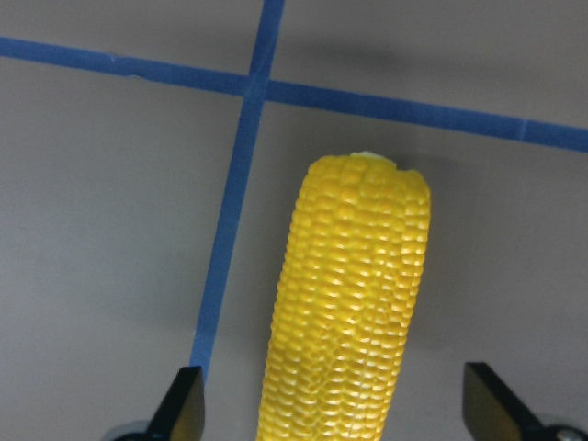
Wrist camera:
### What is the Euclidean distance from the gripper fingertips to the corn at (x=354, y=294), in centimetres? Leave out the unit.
3.8

